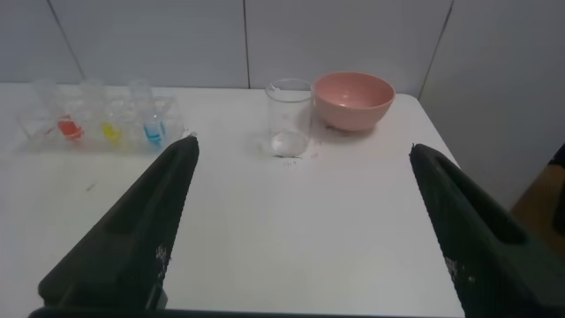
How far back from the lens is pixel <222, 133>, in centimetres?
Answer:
~54.2 cm
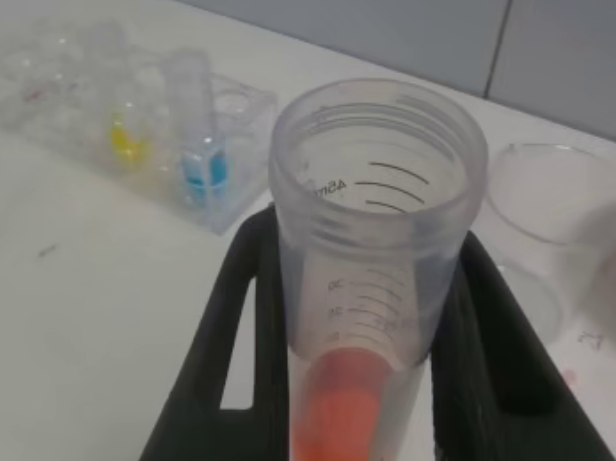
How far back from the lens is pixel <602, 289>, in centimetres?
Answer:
~38.6 cm
